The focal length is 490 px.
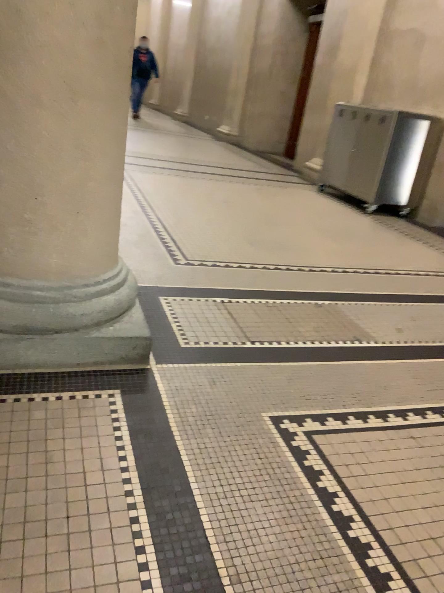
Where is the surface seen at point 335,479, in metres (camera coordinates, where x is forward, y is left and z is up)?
(1.34, -0.31, -0.51)

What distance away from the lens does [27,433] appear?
51.6 inches

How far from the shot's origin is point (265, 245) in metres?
3.39

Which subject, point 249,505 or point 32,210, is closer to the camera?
point 249,505

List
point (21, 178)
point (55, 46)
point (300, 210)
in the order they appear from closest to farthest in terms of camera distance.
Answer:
point (55, 46) < point (21, 178) < point (300, 210)

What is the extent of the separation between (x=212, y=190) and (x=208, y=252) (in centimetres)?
197

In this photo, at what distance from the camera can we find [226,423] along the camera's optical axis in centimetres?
149

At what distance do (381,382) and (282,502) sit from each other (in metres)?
0.82

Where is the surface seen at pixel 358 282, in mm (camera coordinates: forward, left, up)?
(2945, -821, 44)

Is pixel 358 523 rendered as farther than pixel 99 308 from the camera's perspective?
No

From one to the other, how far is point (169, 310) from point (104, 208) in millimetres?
648

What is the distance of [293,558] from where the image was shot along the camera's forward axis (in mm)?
1088

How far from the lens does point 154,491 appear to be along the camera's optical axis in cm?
119

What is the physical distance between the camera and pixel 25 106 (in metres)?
1.39

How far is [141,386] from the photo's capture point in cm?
159

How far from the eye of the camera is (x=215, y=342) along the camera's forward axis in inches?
77.0

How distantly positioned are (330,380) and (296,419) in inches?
12.9

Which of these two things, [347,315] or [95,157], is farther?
[347,315]

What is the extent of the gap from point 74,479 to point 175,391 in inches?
18.7

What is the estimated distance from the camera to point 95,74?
4.70 ft

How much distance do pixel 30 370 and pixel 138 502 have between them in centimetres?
66

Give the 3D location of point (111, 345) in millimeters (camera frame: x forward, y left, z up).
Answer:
(1673, 374, -187)

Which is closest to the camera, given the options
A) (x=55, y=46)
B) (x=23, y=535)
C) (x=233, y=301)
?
(x=23, y=535)
